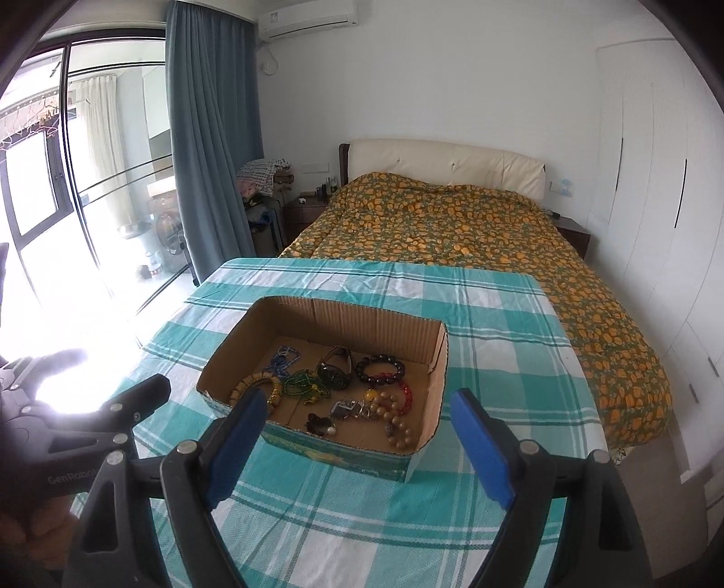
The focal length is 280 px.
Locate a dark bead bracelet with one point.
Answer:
[380,369]

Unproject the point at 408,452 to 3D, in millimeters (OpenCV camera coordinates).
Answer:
(64, 171, 307)

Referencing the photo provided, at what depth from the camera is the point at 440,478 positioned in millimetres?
278

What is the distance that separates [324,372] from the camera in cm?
38.7

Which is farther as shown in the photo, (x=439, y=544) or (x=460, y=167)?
(x=460, y=167)

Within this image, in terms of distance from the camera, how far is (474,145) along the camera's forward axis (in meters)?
1.82

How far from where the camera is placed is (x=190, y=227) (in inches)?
60.27

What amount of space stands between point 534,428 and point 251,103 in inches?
112.44

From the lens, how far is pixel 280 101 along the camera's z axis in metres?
1.90

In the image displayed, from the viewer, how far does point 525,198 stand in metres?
1.76

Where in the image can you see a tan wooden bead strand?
[394, 417]

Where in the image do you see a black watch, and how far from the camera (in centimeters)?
(335,373), 38.1 centimeters

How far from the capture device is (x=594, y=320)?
84.4cm

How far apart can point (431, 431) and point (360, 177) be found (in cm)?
207.9

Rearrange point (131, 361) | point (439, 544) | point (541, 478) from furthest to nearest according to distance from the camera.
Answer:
point (131, 361), point (439, 544), point (541, 478)

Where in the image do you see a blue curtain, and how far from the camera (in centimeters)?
[208,136], 134.5 centimeters

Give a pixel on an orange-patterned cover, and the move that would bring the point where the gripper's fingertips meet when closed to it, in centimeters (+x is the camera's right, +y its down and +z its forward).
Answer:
[475, 231], offset (73.5, -54.1, 143.3)

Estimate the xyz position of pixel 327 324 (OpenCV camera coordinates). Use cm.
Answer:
(-4.6, 1.9, 43.4)

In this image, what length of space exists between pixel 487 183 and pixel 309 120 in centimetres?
159.8

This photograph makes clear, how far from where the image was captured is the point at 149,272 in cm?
235.3

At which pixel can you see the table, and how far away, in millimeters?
(362, 520), 244 millimeters

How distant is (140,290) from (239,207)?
1.62 metres

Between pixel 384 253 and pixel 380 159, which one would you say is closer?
pixel 384 253
